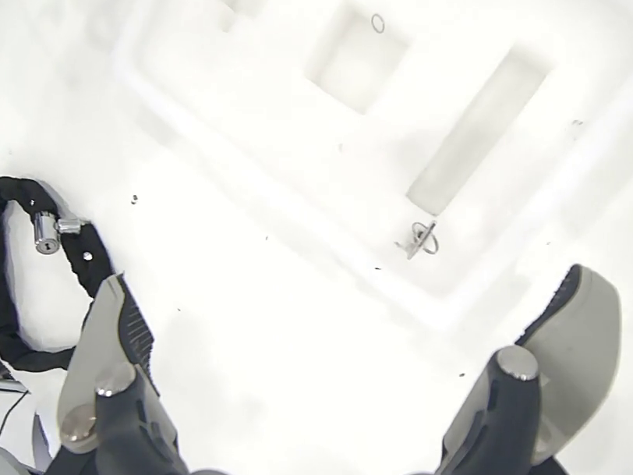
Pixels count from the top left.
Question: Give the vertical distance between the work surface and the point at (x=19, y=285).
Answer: It's 0.000 m up.

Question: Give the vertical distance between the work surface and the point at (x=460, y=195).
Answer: Its height is 0.031 m.

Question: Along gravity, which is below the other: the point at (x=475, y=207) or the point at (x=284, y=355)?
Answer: It's the point at (x=284, y=355).

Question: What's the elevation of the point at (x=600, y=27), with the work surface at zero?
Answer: Its height is 0.031 m.

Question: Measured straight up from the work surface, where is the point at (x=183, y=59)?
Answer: Its height is 0.032 m.

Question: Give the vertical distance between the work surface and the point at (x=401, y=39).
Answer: It's 0.027 m up.

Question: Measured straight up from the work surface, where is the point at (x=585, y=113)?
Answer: It's 0.033 m up.

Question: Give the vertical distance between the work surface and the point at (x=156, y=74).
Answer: It's 0.036 m up.

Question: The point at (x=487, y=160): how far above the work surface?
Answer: Its height is 0.030 m.

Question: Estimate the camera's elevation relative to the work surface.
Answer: It's 0.255 m up.

